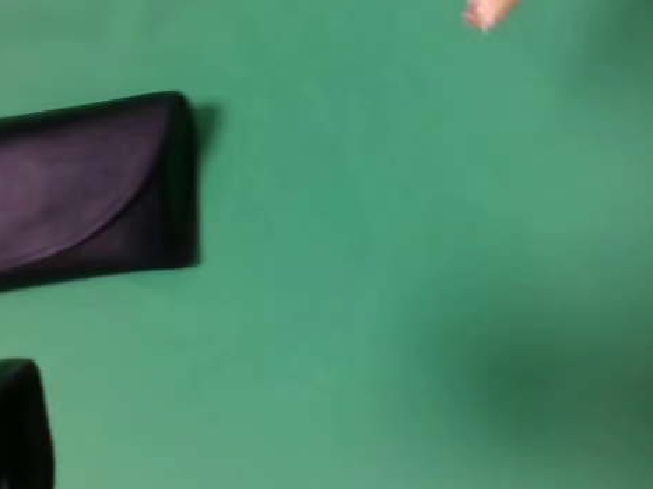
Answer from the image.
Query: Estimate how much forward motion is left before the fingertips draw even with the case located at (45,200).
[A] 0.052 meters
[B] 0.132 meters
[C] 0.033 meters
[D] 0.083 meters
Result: [B] 0.132 meters
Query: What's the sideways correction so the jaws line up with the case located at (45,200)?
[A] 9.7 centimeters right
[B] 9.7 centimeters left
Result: [B] 9.7 centimeters left
